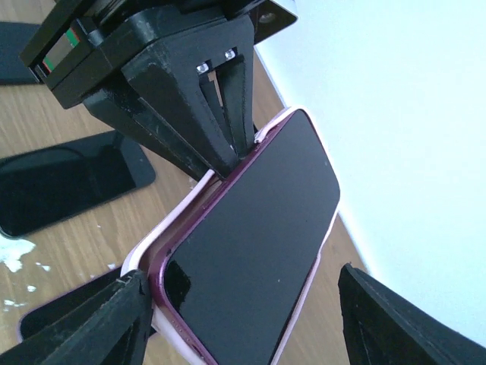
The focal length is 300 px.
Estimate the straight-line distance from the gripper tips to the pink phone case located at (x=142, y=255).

1.3 inches

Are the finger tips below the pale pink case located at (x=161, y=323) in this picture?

no

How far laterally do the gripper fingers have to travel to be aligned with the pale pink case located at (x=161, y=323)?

1.0 inches left

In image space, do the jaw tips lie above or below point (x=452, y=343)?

above

